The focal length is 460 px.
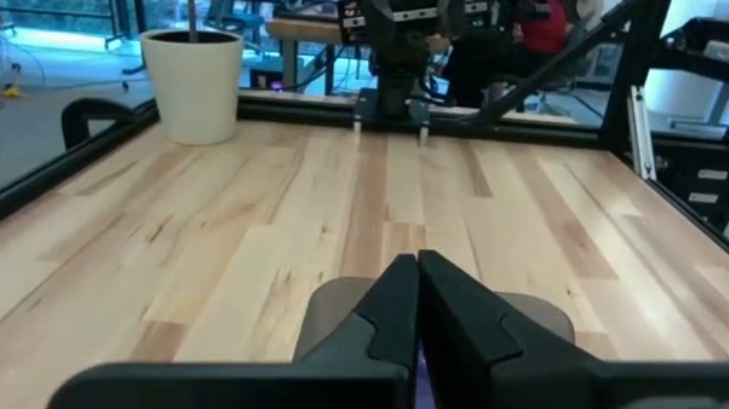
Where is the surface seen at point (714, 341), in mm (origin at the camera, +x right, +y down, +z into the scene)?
(273, 107, 355)

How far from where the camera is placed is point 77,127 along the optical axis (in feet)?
2.10

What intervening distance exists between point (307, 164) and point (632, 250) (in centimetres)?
39.2

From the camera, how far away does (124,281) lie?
0.38m

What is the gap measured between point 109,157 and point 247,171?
179 millimetres

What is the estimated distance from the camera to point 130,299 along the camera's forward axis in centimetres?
35.6

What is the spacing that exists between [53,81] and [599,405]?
4531 mm

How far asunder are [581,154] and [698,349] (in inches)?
17.05

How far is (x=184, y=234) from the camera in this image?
17.43 inches

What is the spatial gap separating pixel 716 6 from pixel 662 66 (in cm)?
380.4

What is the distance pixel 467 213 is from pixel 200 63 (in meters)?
0.38

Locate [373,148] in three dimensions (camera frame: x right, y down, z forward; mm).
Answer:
(13, -82, 678)

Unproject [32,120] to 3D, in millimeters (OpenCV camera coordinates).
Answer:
(-2234, -567, 3099)

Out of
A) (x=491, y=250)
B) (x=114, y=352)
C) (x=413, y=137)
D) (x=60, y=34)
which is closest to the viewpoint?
(x=114, y=352)

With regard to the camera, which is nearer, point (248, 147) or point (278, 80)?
point (248, 147)

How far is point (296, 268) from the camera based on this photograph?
1.331 ft

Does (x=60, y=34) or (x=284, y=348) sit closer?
(x=284, y=348)

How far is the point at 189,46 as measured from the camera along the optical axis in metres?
0.57

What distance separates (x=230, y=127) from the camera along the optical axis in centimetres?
67.2

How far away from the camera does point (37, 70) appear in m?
3.81

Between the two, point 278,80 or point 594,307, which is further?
point 278,80

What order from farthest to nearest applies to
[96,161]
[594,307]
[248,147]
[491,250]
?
[248,147]
[96,161]
[491,250]
[594,307]

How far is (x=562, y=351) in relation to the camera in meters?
0.06
